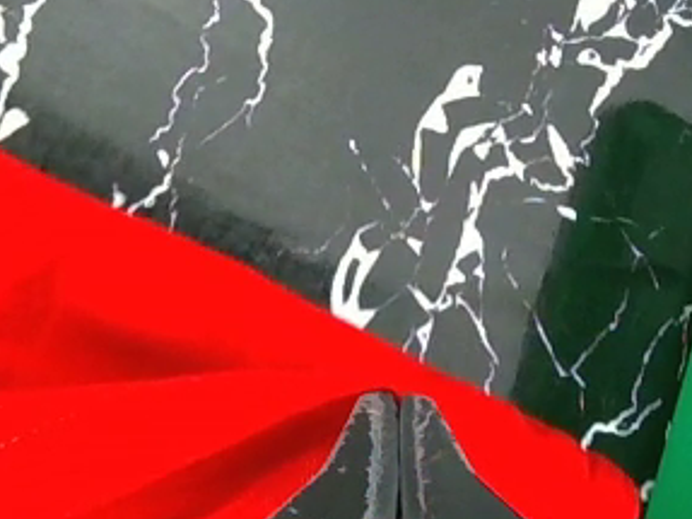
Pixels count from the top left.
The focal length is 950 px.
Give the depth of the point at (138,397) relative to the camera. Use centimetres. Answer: Roughly 20.2 centimetres.
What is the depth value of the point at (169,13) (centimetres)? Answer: I'd say 21.4 centimetres.
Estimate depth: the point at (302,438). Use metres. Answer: Around 0.212 metres.
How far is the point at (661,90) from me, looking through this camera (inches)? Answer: Depth: 10.4 inches.
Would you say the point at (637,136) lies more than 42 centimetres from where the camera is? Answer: no
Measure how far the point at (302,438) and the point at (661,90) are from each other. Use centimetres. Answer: About 14.2 centimetres apart.
